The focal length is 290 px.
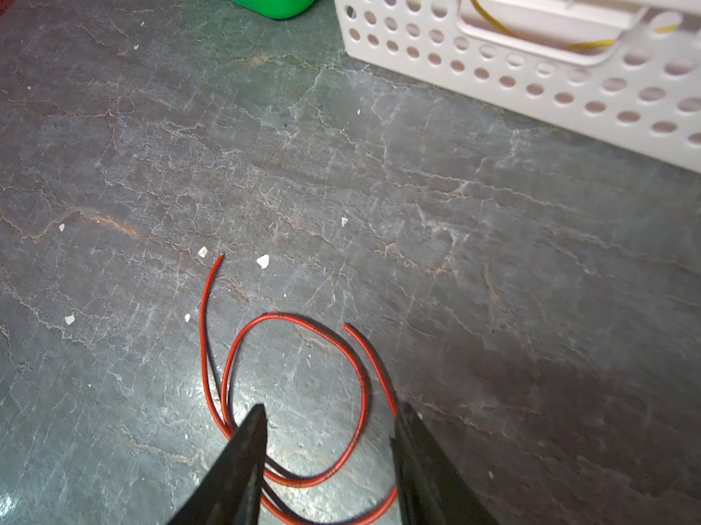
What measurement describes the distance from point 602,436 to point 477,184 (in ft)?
0.432

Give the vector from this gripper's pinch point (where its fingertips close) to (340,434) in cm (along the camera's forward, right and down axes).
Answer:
(6.6, 0.2, 3.8)

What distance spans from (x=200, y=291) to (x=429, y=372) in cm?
15.4

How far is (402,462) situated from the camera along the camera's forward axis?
89 mm

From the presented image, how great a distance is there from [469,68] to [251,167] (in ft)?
0.508

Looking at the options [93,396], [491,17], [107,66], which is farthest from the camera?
[107,66]

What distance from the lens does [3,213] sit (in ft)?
0.807

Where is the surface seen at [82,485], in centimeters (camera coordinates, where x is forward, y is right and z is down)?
(17.4, -17.0, 13.2)

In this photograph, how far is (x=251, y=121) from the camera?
0.227 m

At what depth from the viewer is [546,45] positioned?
14.7 centimetres

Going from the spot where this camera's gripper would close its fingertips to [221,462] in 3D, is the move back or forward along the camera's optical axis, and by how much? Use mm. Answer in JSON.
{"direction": "back", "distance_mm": 27}

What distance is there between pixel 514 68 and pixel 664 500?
0.653 ft

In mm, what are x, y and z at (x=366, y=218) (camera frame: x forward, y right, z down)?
(192, 10, -27)

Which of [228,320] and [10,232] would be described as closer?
[228,320]

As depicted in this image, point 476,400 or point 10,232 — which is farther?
point 10,232

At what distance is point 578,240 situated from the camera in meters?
0.171

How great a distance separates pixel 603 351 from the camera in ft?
0.512

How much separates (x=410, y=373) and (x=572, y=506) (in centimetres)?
8.3

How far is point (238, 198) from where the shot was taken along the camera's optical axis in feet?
0.692

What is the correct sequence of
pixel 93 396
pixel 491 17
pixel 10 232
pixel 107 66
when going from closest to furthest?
pixel 491 17 → pixel 93 396 → pixel 10 232 → pixel 107 66

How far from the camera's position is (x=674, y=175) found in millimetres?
172

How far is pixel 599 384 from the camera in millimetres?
153

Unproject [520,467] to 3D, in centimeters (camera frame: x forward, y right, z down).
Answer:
(14.9, 8.0, 9.0)

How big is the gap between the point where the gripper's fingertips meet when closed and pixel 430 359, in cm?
8.6

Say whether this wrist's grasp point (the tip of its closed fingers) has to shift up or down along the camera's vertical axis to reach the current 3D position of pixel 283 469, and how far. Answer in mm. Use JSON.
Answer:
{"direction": "down", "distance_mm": 57}
